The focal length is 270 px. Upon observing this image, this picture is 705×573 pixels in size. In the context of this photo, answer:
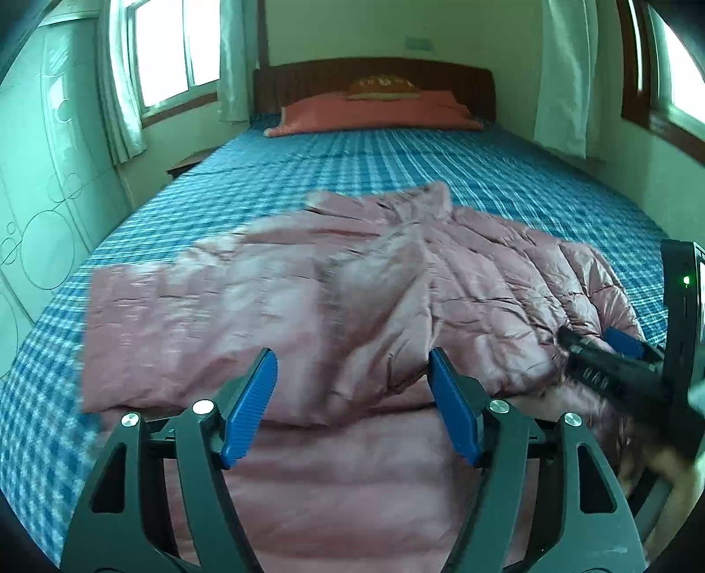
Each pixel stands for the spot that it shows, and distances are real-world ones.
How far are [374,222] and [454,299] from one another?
0.137m

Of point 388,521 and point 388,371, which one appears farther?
point 388,371

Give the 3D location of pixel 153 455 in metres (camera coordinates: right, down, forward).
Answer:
(-0.062, 0.052, 0.055)

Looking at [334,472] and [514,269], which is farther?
[514,269]

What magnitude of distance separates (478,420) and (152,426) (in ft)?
0.341

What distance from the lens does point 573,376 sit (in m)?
0.143

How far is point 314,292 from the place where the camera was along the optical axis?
0.692 ft

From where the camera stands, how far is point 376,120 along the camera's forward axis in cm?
103.0

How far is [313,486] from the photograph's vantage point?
110 mm

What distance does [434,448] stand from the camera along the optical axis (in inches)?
4.91

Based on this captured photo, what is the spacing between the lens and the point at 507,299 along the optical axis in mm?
208

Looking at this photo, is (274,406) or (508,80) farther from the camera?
(508,80)

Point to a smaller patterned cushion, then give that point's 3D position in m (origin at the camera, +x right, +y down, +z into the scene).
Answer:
(381, 86), at (0.139, -1.024, 1.104)

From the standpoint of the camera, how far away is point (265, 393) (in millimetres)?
98

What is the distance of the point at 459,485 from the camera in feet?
0.349

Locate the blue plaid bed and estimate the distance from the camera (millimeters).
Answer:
(308, 172), 551 millimeters

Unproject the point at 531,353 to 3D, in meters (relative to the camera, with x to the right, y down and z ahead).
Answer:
(0.129, 0.048, 0.164)

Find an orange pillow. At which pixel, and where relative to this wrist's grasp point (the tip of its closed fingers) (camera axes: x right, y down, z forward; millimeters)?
[374, 112], offset (94, -828, 918)

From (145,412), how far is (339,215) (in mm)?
279

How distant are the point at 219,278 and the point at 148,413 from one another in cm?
13.6
